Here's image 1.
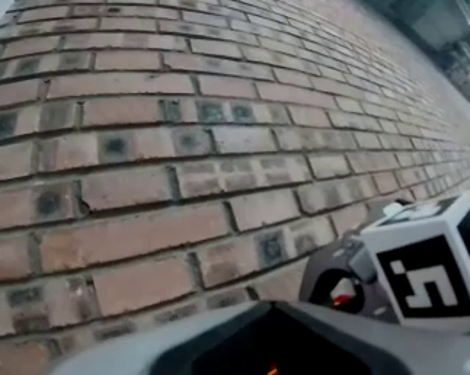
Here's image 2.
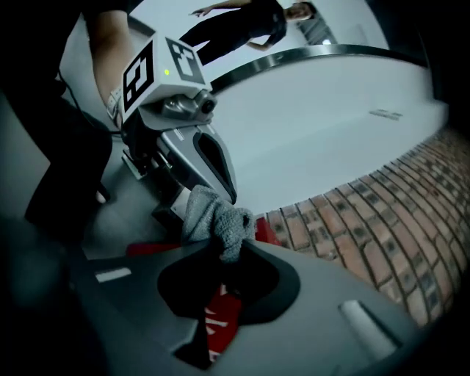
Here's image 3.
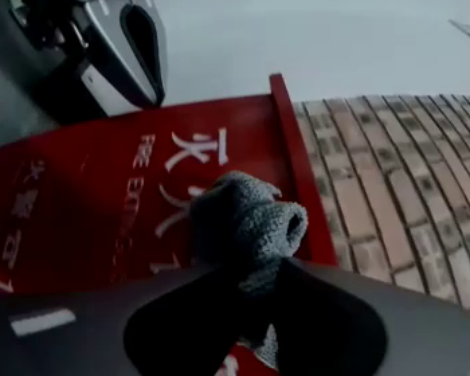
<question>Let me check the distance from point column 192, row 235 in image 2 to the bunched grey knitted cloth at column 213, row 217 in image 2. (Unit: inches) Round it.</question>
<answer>1 inch</answer>
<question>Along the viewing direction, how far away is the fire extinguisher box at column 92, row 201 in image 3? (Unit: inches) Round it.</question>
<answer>7 inches</answer>
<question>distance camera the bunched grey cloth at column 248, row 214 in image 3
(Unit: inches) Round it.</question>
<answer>4 inches</answer>
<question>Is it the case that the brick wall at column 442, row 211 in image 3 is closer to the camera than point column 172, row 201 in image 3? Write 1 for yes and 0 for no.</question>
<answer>0</answer>
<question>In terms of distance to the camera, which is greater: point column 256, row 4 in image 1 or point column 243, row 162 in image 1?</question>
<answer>point column 256, row 4 in image 1</answer>
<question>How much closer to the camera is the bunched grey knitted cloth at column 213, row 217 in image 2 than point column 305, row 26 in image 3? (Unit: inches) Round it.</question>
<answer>10 inches</answer>
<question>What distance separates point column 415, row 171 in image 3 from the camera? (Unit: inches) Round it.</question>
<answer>13 inches</answer>
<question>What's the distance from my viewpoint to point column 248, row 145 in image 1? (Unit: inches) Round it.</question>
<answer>14 inches</answer>
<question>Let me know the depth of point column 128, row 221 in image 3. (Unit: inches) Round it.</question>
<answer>7 inches</answer>
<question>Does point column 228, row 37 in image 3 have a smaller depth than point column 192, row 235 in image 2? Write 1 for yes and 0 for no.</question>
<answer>0</answer>
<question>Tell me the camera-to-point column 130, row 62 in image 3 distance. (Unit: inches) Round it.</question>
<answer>5 inches</answer>
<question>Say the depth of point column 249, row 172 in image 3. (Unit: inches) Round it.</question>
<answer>7 inches</answer>
